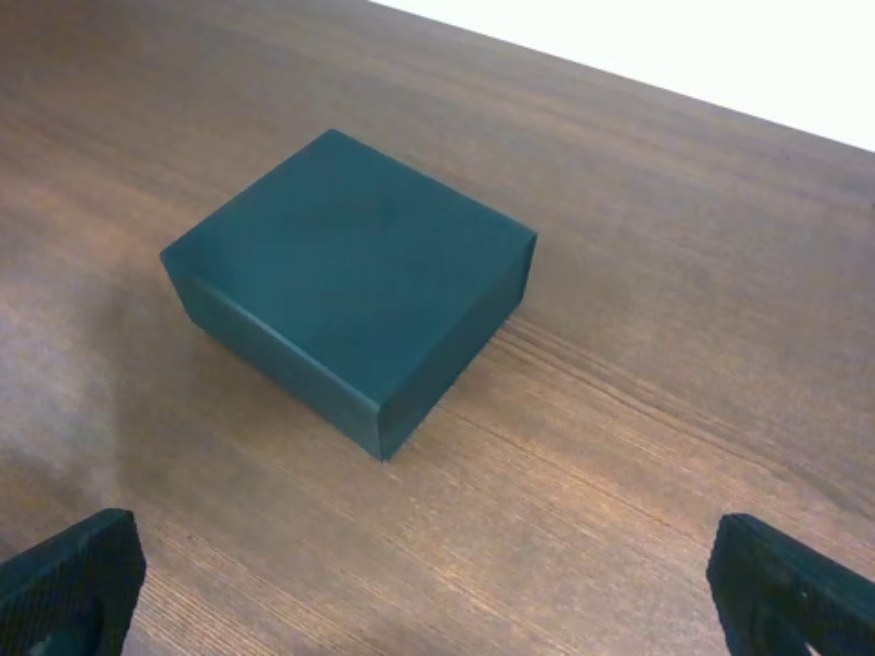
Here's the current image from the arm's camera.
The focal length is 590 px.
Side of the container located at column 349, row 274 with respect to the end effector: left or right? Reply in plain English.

The side of the gripper that the container located at column 349, row 274 is on is the left.

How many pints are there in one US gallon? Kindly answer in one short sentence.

There are eight pints in one US gallon.

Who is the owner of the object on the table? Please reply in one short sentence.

The owner of the object cannot be determined from the photo.

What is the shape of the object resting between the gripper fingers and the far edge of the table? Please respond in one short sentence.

It is a rectangular block shape with flat faces.

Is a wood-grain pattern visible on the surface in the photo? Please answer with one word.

Yes

